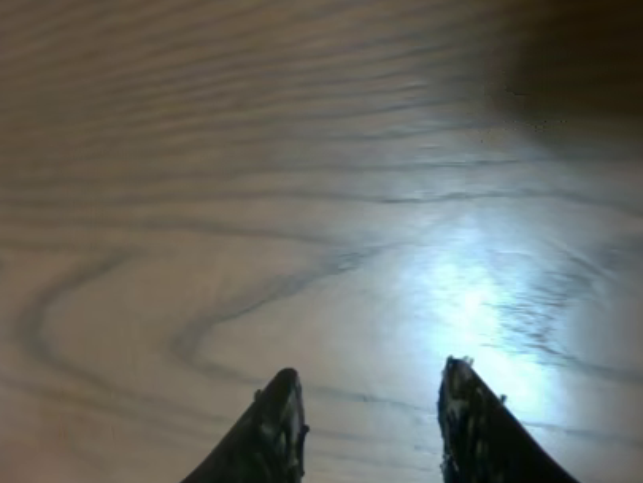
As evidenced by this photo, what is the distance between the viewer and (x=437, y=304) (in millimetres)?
163

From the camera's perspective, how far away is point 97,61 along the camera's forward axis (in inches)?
7.20

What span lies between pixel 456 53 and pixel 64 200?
0.168 metres

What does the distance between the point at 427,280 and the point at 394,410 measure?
5.6cm

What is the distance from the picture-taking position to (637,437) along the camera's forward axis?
151 millimetres

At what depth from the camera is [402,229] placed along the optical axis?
15.8 cm

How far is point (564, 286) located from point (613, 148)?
0.041 m

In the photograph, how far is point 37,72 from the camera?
197 mm

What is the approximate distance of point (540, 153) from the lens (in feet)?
0.434

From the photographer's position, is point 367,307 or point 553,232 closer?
point 553,232

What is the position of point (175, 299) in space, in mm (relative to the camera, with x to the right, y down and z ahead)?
(-58, 23, 213)

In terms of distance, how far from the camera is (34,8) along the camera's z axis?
0.186 metres

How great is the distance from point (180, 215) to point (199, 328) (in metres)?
0.049

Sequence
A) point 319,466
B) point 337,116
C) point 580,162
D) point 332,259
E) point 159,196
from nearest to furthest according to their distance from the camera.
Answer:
point 580,162 < point 337,116 < point 332,259 < point 159,196 < point 319,466

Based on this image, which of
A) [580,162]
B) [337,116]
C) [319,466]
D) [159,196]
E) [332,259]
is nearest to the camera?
[580,162]

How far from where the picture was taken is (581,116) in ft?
0.409

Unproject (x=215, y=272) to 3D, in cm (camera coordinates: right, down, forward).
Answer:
(-4.0, 1.2, 19.8)

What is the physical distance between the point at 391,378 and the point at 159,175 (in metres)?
0.111

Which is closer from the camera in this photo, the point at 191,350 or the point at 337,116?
the point at 337,116

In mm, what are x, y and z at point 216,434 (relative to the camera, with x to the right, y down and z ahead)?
(-46, 86, 236)

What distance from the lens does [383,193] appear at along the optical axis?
15.6 centimetres

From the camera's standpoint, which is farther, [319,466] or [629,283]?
[319,466]

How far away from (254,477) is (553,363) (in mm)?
114
